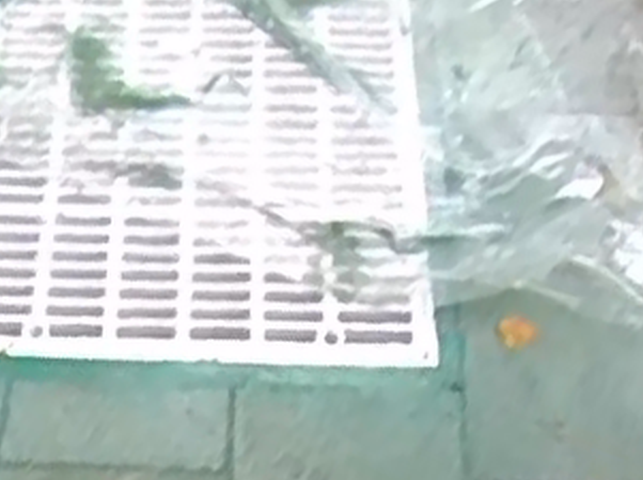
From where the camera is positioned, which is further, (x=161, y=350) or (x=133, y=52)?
(x=133, y=52)

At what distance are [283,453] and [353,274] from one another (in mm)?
97

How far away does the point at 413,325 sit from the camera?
23.26 inches

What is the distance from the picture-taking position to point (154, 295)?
1.959ft

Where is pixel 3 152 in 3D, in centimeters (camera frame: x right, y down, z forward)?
(-16.0, -4.4, 62.6)

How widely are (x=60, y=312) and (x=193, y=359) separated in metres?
0.067

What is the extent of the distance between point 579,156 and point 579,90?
2.10 inches

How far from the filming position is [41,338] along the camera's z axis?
580mm

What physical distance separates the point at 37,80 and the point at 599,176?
28.5cm

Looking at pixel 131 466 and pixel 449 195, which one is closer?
pixel 131 466

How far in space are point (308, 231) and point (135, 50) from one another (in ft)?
0.465

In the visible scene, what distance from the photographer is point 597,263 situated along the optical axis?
0.556 metres

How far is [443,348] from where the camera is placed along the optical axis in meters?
0.585

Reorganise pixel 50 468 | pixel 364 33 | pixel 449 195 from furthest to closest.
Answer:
pixel 364 33
pixel 449 195
pixel 50 468

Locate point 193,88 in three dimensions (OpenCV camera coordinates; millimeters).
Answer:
(-66, -79, 652)

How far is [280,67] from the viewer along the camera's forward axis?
25.93 inches

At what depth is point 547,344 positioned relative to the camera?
1.928ft

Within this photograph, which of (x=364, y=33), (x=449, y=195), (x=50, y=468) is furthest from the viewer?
(x=364, y=33)

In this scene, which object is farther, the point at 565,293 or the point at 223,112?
the point at 223,112

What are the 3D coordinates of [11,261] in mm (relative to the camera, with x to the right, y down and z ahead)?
(-149, 11, 600)

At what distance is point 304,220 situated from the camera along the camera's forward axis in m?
0.618

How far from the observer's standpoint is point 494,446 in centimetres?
56.3

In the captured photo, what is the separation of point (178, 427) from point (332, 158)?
0.161m
